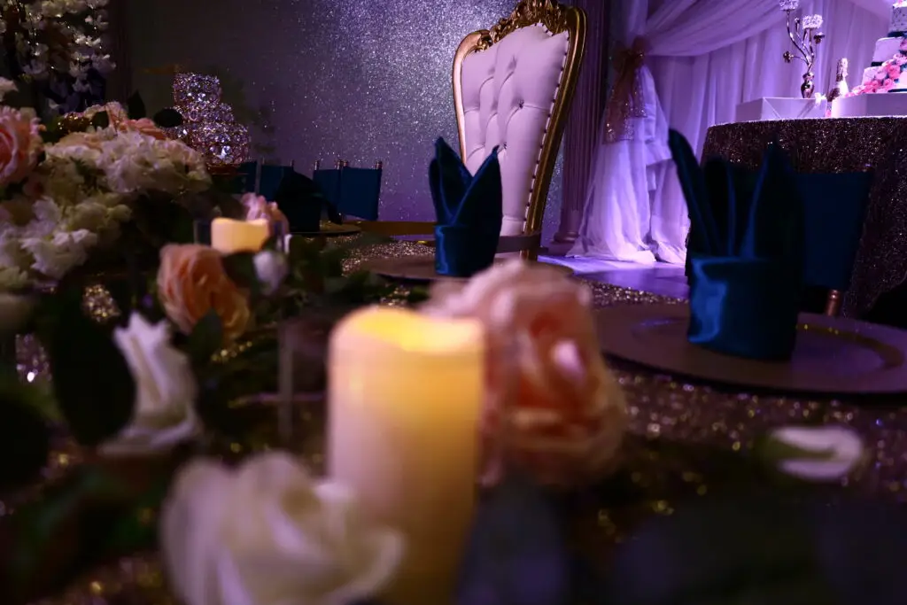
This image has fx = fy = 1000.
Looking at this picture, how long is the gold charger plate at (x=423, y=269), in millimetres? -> 329mm, roughly.
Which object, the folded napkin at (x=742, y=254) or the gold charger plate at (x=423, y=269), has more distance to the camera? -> Probably the gold charger plate.
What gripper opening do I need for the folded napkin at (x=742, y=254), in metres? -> Just about 0.12m.
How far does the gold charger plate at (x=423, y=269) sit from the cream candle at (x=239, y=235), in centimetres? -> Roughly 44cm.
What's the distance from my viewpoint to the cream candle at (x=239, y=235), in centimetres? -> Its depth is about 115cm.
